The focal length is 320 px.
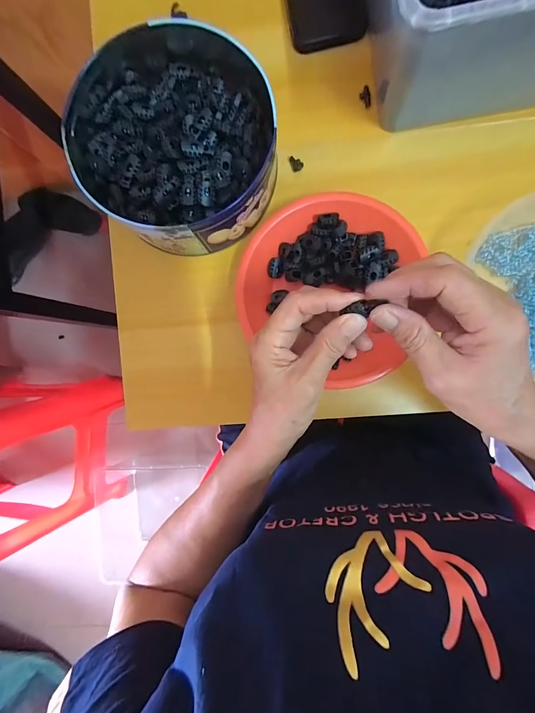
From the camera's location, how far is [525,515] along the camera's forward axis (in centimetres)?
39.0

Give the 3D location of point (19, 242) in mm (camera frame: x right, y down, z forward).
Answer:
(-708, -327, 920)

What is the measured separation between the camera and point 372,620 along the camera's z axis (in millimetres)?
165

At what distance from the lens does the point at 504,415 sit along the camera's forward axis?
0.665 ft

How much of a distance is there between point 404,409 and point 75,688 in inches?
13.75

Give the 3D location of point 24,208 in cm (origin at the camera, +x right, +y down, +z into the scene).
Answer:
(-68.3, -41.4, 90.2)

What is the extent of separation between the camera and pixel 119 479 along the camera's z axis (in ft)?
2.96

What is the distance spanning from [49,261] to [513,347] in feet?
3.62

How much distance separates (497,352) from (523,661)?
5.77 inches

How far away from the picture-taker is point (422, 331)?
0.679ft

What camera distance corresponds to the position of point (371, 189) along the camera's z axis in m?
0.36

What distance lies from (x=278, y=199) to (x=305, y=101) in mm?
110

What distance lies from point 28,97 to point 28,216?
1.649 feet

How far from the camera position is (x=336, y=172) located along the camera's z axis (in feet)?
1.19

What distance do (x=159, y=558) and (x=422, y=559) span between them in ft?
0.75

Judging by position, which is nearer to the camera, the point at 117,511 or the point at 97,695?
the point at 97,695

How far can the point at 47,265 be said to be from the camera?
0.93m

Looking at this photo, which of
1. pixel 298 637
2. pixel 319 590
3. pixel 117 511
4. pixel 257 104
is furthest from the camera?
pixel 117 511

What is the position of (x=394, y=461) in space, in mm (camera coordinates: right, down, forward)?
(146, 121, 369)

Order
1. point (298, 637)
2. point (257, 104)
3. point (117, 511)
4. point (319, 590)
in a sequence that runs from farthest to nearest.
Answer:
1. point (117, 511)
2. point (257, 104)
3. point (319, 590)
4. point (298, 637)

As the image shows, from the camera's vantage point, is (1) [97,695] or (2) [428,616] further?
(1) [97,695]

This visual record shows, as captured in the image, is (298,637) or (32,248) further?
(32,248)

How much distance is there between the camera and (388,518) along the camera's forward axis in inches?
9.11
